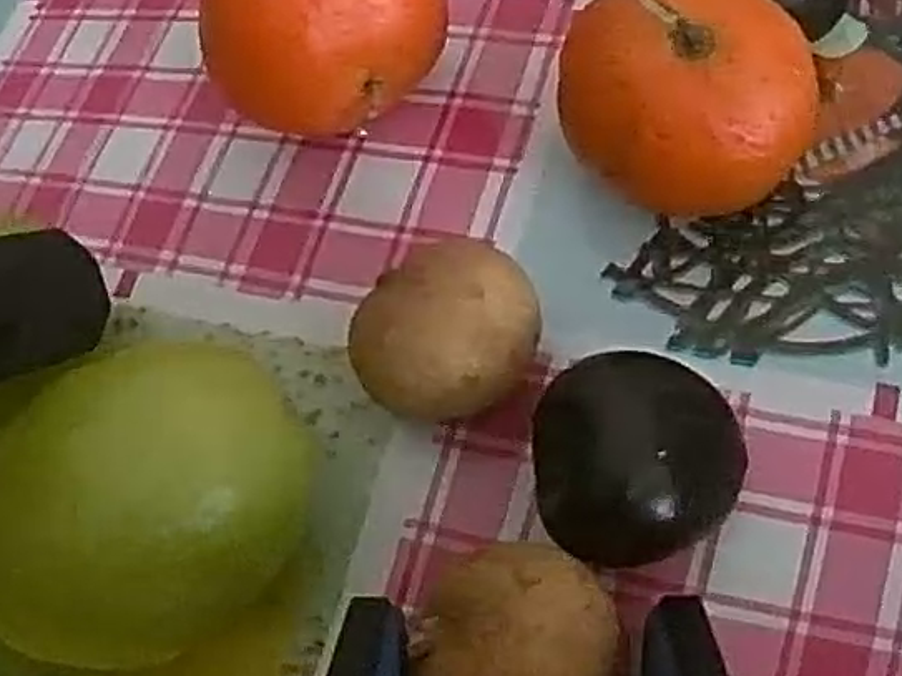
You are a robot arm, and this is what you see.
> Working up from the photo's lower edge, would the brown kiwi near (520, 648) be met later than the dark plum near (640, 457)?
no
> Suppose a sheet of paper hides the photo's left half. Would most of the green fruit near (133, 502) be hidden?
yes
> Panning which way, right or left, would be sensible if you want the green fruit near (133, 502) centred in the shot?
left
